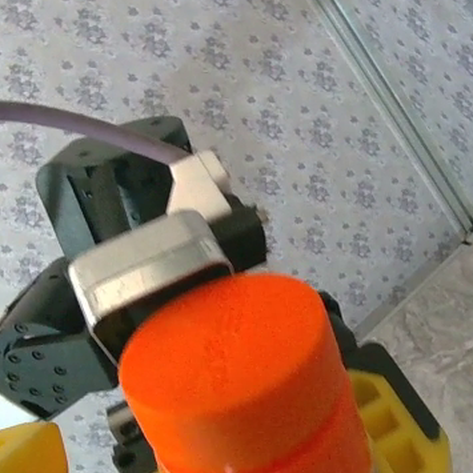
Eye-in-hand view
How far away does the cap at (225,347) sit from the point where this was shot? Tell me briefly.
Somewhere near 115 millimeters.

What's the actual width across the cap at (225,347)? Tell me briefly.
Approximately 45 millimeters.

